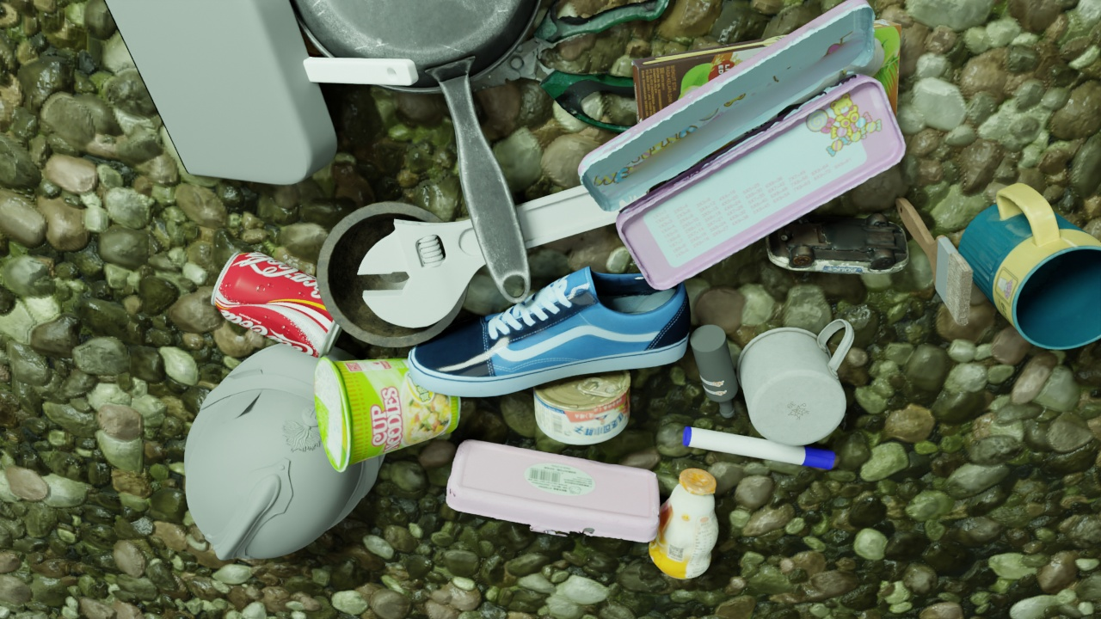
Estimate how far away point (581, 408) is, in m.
0.68
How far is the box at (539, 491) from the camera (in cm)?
76.9
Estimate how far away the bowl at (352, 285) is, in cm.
66.2
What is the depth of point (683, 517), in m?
0.74
